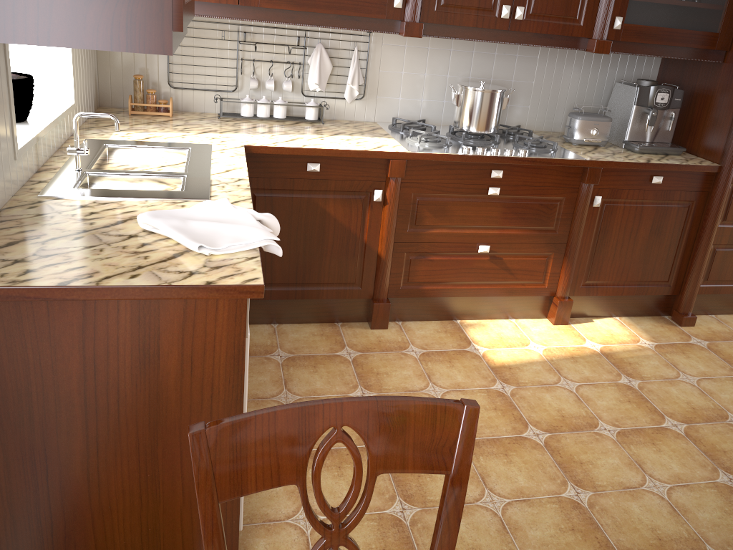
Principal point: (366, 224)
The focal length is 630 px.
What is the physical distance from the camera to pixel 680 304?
3154mm

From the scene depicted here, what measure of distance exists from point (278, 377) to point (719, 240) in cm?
224

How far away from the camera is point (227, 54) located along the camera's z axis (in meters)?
2.87

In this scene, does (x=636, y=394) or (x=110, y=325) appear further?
(x=636, y=394)

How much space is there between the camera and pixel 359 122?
10.1 ft

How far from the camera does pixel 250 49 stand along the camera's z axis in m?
2.88

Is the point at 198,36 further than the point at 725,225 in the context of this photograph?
No

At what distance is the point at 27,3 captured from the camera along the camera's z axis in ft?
3.47

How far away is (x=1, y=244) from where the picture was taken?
1363 mm

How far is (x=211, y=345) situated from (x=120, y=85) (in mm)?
1894

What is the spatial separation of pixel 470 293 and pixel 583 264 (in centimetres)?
57

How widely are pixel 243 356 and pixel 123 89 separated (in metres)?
1.91

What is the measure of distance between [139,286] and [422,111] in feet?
7.10

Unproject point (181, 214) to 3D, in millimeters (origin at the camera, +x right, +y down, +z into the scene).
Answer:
(-453, -24, 1549)

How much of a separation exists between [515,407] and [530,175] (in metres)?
0.99

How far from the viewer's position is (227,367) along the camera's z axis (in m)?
1.36

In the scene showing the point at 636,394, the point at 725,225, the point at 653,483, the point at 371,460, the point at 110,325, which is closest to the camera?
the point at 371,460

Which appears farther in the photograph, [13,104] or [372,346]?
[372,346]

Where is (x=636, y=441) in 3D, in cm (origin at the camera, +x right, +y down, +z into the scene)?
(96, 77, 224)

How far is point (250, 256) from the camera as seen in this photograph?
143 centimetres

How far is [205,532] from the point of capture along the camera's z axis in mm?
684

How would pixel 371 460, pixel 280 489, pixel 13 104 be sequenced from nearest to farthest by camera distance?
1. pixel 371 460
2. pixel 13 104
3. pixel 280 489

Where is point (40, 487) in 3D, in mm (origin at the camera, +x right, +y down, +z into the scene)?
(-702, 566, 1363)
